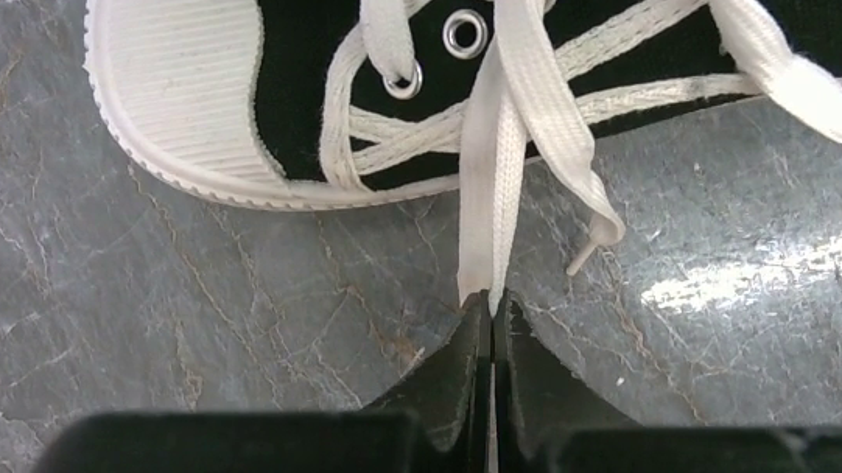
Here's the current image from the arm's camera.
> Is the shoe less than 4 cm from where the fingers end?
(A) Yes
(B) No
B
